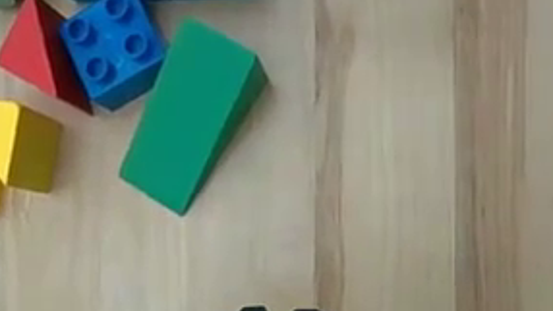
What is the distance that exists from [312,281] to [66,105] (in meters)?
0.117

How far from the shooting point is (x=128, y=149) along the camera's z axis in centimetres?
22.8

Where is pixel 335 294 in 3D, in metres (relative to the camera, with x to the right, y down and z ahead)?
(0.021, 0.049, 0.220)

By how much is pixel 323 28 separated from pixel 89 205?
0.360 ft

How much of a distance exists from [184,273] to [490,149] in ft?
0.379

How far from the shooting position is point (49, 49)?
0.219 meters

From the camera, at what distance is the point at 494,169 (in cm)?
22.2

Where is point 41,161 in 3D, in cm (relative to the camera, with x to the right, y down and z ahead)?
(-8.9, 0.2, 23.1)

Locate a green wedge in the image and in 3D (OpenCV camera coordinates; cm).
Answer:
[194, 114], at (-2.9, -1.4, 22.0)

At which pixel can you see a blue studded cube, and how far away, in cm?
(109, 47), 22.7 cm

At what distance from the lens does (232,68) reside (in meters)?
0.214

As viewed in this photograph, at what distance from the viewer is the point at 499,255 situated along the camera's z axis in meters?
0.217

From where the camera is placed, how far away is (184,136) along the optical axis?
221 millimetres

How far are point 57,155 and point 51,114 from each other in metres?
0.017

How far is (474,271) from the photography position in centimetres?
21.6

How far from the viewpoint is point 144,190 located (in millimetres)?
228
